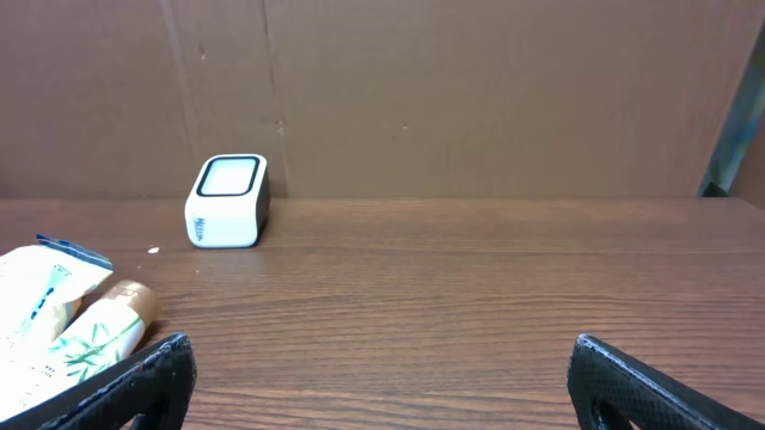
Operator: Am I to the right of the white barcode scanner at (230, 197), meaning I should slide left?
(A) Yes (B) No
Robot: A
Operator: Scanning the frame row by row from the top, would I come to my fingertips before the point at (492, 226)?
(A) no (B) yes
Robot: A
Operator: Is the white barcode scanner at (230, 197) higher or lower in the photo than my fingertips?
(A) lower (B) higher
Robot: B
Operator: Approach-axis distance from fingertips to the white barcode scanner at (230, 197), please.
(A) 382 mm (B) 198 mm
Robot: A
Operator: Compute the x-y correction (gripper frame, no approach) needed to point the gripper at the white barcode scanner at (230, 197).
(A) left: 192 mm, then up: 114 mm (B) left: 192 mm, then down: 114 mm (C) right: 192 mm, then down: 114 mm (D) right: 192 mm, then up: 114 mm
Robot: B
